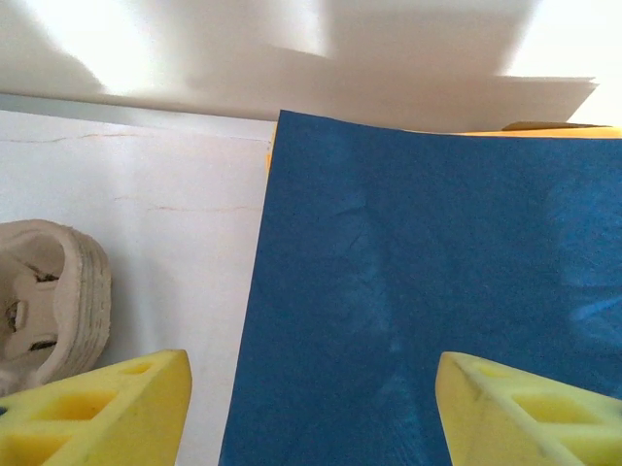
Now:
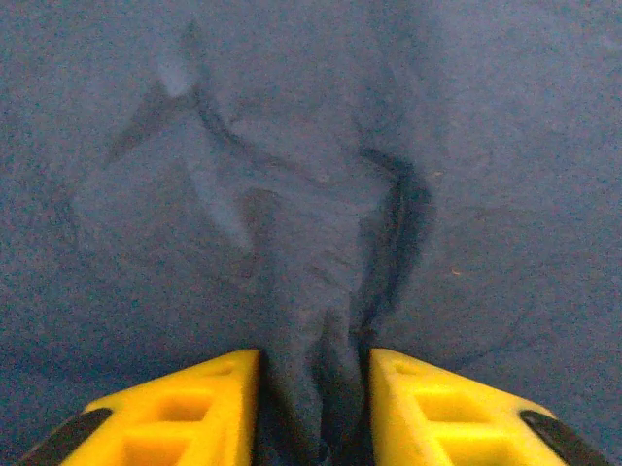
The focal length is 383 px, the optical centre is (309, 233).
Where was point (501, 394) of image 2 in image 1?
on the gripper
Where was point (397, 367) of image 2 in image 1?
on the gripper
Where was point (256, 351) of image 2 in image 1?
on the gripper
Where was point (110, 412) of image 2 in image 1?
on the gripper
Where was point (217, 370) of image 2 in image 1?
on the gripper
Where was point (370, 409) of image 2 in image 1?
on the gripper
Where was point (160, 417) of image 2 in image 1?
on the gripper
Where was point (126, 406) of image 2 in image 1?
on the gripper
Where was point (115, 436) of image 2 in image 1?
on the gripper
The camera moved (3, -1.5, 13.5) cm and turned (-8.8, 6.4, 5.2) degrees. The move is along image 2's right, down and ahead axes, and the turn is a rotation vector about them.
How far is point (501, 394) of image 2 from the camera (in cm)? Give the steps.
Same point in image 1: it moves with the camera, so can't triangulate
Depth by eye ≈ 6.9 cm
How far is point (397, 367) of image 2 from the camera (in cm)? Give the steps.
Same point in image 1: it moves with the camera, so can't triangulate
Depth by eye ≈ 8.1 cm
